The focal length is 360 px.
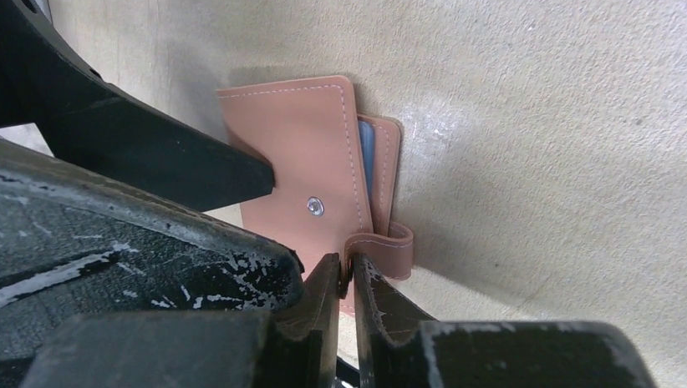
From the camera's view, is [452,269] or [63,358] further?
[452,269]

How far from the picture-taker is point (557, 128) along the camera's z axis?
10.3cm

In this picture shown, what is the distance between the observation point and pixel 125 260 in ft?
0.21

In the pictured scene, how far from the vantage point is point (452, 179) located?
12.7 cm

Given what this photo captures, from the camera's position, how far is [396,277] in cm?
14.9

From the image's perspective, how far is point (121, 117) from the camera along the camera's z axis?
0.459 feet

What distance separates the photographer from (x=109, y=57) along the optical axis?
0.700ft

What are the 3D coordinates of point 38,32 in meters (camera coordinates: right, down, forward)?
(-0.105, -0.056, 0.128)

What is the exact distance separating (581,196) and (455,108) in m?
0.05

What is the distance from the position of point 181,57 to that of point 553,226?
0.18 m

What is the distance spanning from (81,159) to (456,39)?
142 millimetres

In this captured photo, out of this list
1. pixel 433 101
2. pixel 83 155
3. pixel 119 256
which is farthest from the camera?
pixel 83 155

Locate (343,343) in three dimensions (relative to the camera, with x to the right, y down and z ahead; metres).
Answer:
(0.000, 0.085, 0.204)

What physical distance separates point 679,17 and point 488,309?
0.350ft

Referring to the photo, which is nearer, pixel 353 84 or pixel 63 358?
pixel 63 358

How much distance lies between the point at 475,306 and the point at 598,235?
5.5cm

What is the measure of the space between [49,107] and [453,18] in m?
0.14

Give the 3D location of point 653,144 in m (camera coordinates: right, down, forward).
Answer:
(0.081, -0.013, 0.092)

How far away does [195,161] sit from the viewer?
0.497 feet

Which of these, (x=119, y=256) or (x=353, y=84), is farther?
(x=353, y=84)

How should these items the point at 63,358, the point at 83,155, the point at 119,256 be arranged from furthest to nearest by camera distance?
the point at 83,155
the point at 119,256
the point at 63,358

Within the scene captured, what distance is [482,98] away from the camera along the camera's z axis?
4.36 inches

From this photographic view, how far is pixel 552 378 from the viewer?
2.9cm
